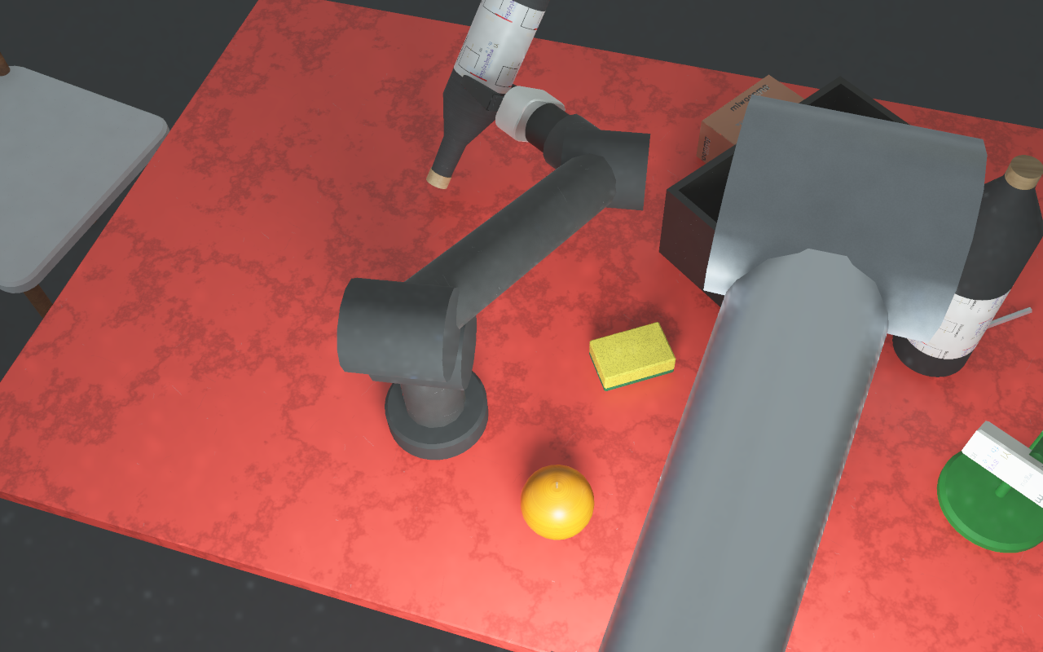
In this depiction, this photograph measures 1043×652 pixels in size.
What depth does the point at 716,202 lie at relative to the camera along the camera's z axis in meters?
1.31

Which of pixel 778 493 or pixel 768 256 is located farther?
pixel 768 256

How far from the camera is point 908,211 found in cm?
49.0

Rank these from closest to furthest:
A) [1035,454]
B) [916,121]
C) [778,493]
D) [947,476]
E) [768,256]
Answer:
[778,493]
[768,256]
[1035,454]
[947,476]
[916,121]

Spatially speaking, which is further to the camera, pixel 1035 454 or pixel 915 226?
pixel 1035 454

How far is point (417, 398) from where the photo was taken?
1103mm

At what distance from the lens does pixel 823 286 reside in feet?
1.63

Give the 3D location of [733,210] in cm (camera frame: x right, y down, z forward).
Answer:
(10.5, -5.7, 50.8)

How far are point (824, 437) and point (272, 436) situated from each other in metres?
0.83

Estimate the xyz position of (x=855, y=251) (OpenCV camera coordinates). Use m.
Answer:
(0.162, -0.036, 0.498)

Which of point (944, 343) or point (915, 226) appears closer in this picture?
point (915, 226)

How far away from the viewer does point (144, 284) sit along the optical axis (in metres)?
1.32

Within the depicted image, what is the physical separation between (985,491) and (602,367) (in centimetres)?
43.3

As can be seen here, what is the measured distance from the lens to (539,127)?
122.0cm

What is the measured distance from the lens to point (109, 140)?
1931mm

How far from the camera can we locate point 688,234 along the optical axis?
1.24 metres

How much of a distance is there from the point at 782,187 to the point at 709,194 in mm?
794

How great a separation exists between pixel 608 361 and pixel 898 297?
70.2 centimetres

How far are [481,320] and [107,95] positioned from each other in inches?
71.70

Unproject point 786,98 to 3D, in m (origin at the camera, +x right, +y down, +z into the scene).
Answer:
(0.353, -0.303, 1.375)

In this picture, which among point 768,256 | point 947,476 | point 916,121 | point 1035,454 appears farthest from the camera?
point 916,121

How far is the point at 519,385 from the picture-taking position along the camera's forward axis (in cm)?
122.0

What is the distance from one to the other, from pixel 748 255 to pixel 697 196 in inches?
30.19
